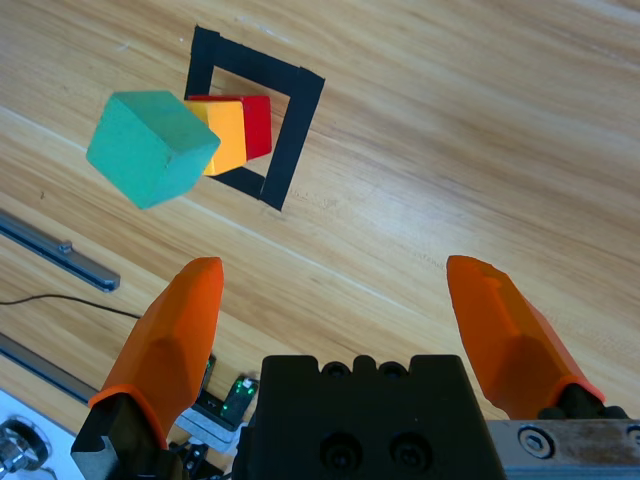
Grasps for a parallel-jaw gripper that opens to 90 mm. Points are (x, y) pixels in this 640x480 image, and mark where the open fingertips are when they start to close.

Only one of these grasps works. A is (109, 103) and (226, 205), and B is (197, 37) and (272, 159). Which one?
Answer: A

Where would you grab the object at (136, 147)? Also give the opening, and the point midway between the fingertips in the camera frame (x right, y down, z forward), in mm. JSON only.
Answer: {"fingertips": [[153, 66], [197, 212]], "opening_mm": 78, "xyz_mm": [-77, -56, 210]}

